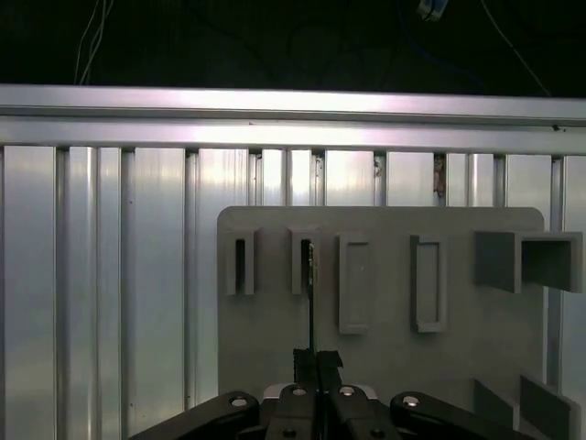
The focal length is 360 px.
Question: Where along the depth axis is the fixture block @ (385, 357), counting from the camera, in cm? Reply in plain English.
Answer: 22.5 centimeters from the camera.

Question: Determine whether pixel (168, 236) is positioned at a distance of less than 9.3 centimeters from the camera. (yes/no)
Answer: no

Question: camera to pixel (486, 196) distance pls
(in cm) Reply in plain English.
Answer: Its depth is about 23.4 centimeters.

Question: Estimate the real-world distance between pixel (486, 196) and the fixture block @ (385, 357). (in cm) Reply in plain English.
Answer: The distance is about 12.3 centimeters.

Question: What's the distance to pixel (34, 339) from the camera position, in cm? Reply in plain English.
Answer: It's roughly 22.4 centimeters from the lens.

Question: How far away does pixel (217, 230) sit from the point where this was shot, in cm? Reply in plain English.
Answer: About 22.1 centimeters from the camera.

